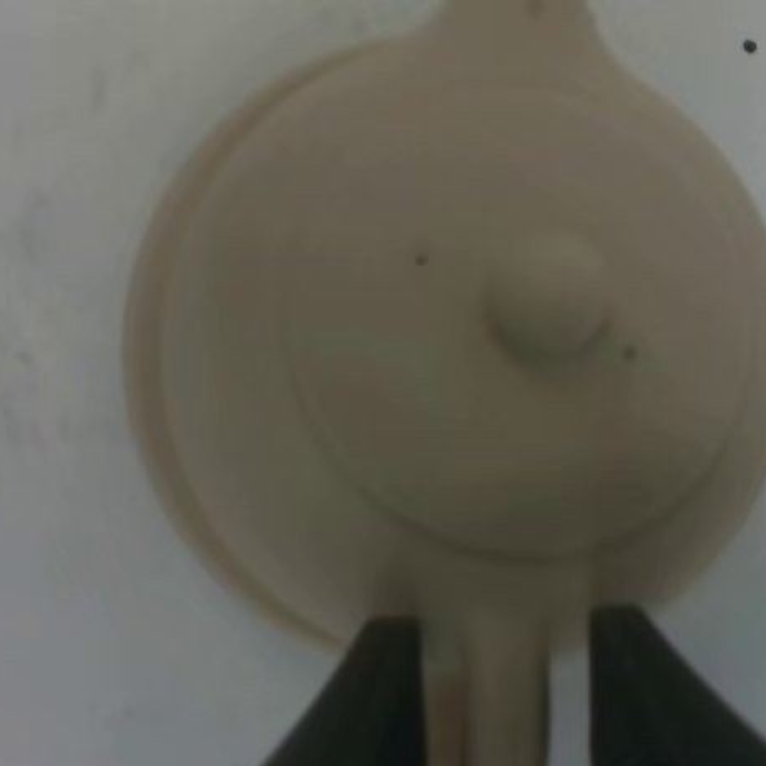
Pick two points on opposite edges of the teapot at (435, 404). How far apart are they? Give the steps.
True span ~ 12.3 cm
Opposite edges: (244, 596), (703, 137)
Span in pixels = sqrt((703 - 244)**2 + (596 - 137)**2) = 649 px
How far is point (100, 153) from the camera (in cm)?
17.8
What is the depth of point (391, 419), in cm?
14.9
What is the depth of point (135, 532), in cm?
17.4
